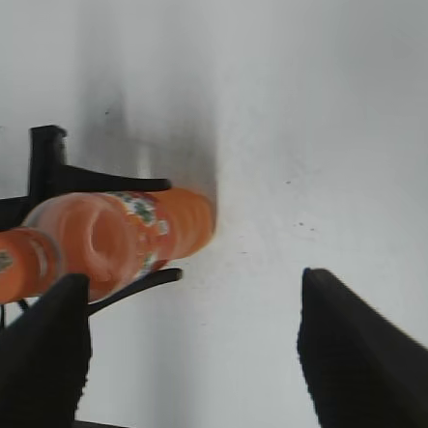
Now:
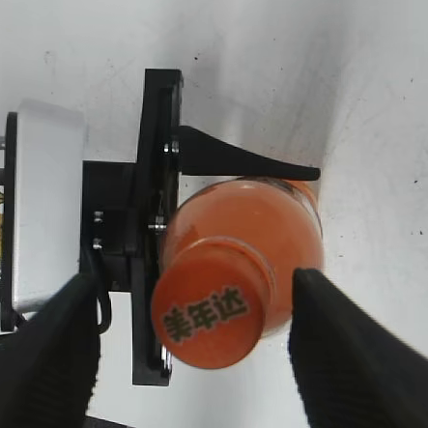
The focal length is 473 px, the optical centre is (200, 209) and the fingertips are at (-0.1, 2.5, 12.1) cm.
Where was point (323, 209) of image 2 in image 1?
[222, 215]
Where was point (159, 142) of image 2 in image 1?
[45, 178]
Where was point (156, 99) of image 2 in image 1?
[42, 148]
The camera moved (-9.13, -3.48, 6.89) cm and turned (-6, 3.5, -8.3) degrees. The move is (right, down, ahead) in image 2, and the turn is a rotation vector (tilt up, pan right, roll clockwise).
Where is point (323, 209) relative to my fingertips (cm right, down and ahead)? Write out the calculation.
In image 1: (222, 215)
Lens distortion: small
With the camera's turn undone = (222, 215) rotated by (6, -3.5, 8.3) degrees = (196, 167)
Disparity in x = 196 - 323 = -127 px
Pixels from centre = 196 - 200 = -4 px
Depth = (focal length · move right - pixels from centre · move ahead) / disparity = (473 · (-9.13) - (-4) · 6.89) / (-127) = (-4318.49 - (-27.56)) / (-127) = -4290.93 / (-127) = 33.8 cm
Right of the camera = (x - centre x) · depth / focal length = (323 - 200) · 33.8 / 473 = 8.8 cm
Down from the camera = (y - centre y) · depth / focal length = (209 - 209) · 33.8 / 473 = 0.0 cm
Offset = (right, down, depth) - fingertips = (8.8, 0.0, 33.8) - (-0.1, 2.5, 12.1) = (8.9, -2.5, 21.7) cm
Between the fingers? no
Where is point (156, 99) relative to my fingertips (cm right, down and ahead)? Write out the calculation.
In image 1: (42, 148)
Lens distortion: small
With the camera's turn undone = (42, 148) rotated by (6, -3.5, 8.3) degrees = (20, 69)
Disparity in x = 20 - 156 = -136 px
Pixels from centre = 20 - 200 = -180 px
Depth = (focal length · move right - pixels from centre · move ahead) / disparity = (473 · (-9.13) - (-180) · 6.89) / (-136) = (-4318.49 - (-1240.2)) / (-136) = -3078.29 / (-136) = 22.6 cm
Right of the camera = (x - centre x) · depth / focal length = (156 - 200) · 22.6 / 473 = -2.1 cm
Down from the camera = (y - centre y) · depth / focal length = (99 - 209) · 22.6 / 473 = -5.3 cm
Offset = (right, down, depth) - fingertips = (-2.1, -5.3, 22.6) - (-0.1, 2.5, 12.1) = (-2.0, -7.8, 10.5) cm
Between the fingers? no
